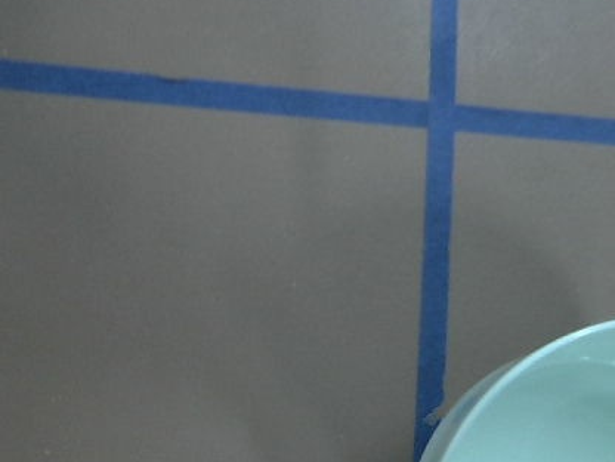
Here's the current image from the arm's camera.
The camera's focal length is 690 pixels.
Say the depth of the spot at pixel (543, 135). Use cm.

24.4 centimeters

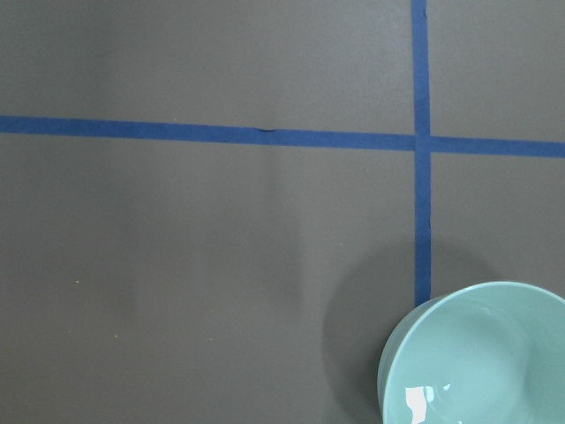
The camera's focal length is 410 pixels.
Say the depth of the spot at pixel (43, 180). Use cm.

23.0 centimeters

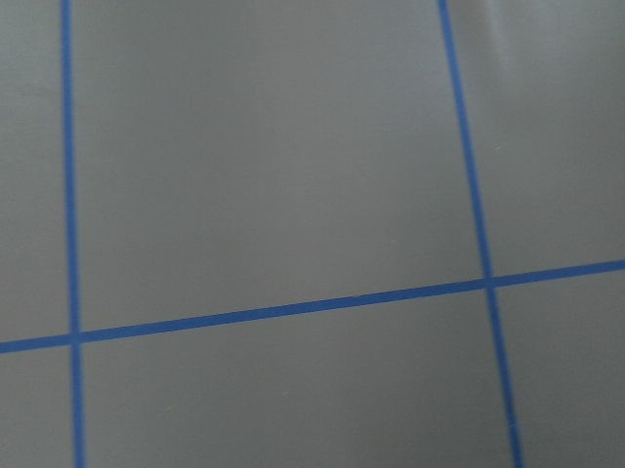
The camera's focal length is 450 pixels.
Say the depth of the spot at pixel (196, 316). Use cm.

43.7 centimeters

